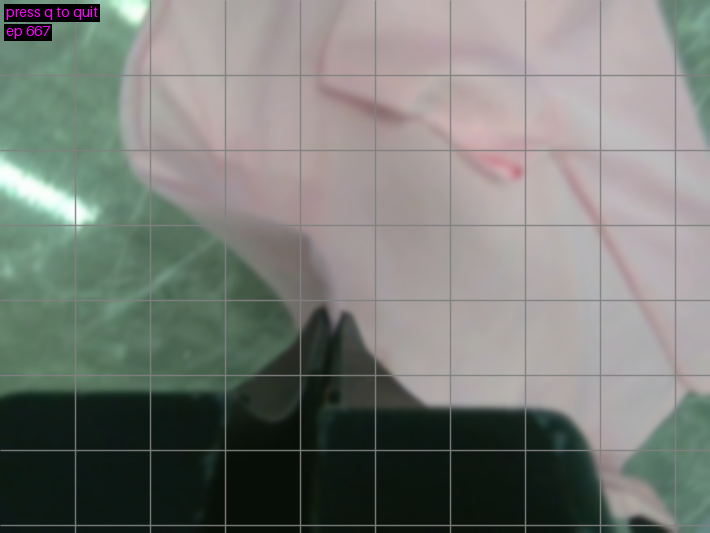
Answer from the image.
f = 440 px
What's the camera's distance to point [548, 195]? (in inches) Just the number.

12.3

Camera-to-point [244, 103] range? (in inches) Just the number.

8.6

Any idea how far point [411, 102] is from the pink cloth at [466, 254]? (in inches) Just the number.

4.3

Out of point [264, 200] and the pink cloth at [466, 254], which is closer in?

point [264, 200]

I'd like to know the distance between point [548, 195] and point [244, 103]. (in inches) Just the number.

8.6

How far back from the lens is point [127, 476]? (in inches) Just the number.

1.2

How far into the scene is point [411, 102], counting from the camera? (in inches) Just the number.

9.9

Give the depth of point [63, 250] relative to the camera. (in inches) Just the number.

8.2

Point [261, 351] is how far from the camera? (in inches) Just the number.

10.4

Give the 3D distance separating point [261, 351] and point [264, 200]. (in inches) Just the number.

3.6

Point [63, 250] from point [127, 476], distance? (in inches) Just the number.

8.6

